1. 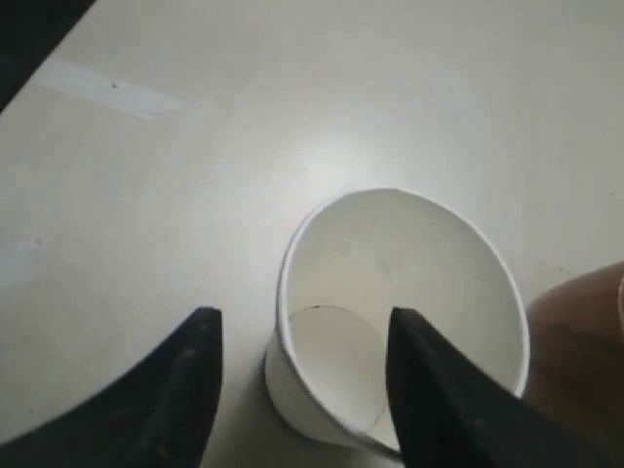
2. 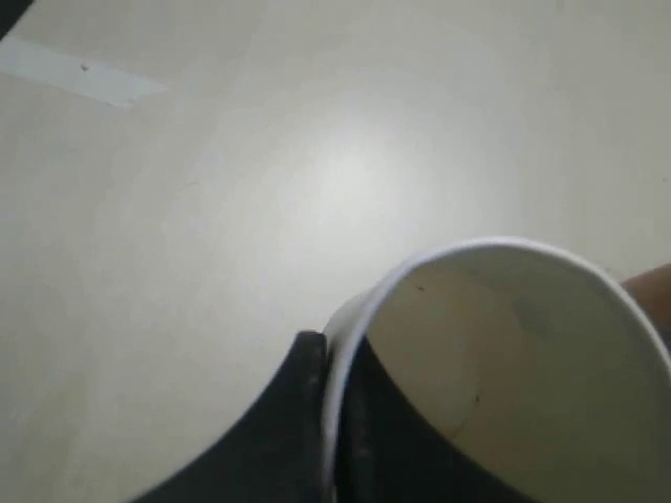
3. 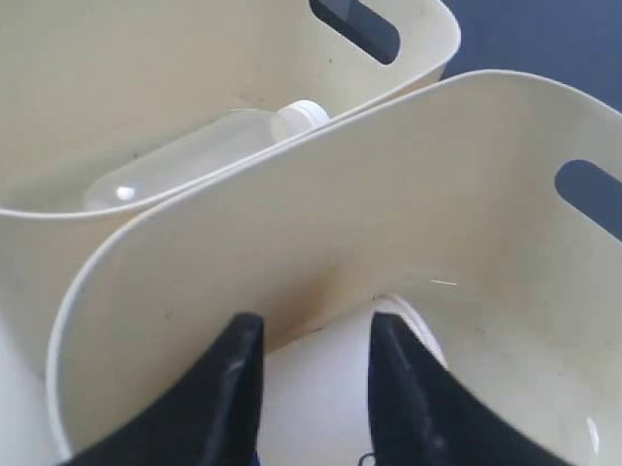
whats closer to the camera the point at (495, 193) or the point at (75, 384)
Weighing the point at (495, 193) against the point at (75, 384) for camera distance, the nearer is the point at (75, 384).
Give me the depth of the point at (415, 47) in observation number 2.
Measured from the camera, the point at (415, 47) in observation number 2 is 0.297 m away.
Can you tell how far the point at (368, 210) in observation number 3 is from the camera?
The depth of the point at (368, 210) in observation number 3 is 0.252 m.
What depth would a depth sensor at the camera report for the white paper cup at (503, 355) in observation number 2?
Seen from the camera, the white paper cup at (503, 355) in observation number 2 lies at a depth of 0.150 m.
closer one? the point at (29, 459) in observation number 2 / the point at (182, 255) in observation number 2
Looking at the point at (29, 459) in observation number 2 and the point at (182, 255) in observation number 2, the camera sits closer to the point at (29, 459) in observation number 2.
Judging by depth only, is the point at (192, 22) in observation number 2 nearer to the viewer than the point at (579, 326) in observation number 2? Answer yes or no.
no
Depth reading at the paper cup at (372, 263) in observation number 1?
Looking through the camera, the paper cup at (372, 263) in observation number 1 is about 0.180 m away.
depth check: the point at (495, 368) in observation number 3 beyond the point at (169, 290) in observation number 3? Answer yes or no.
yes
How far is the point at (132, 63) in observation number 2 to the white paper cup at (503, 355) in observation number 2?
Measured point to point, the point at (132, 63) in observation number 2 and the white paper cup at (503, 355) in observation number 2 are 0.208 m apart.
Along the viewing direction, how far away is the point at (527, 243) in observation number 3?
Relative to the camera, the point at (527, 243) in observation number 3 sits at a depth of 0.295 m.
